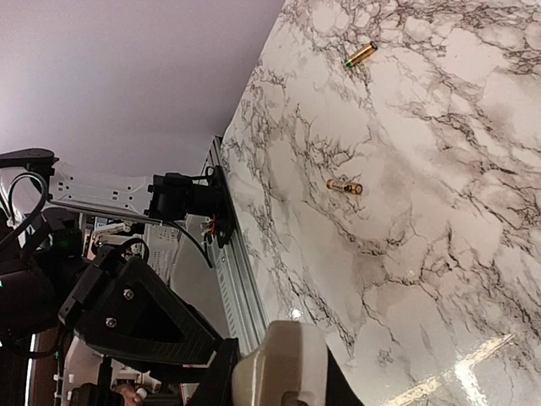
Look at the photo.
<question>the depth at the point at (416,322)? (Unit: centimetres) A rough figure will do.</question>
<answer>18</answer>
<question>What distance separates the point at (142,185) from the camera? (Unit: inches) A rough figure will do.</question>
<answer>19</answer>
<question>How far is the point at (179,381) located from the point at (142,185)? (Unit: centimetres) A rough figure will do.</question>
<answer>39</answer>
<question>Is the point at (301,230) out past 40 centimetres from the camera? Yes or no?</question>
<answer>no</answer>
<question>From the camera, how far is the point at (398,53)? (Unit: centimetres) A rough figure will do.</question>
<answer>23</answer>
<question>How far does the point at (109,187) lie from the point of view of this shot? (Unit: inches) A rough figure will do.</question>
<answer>18</answer>
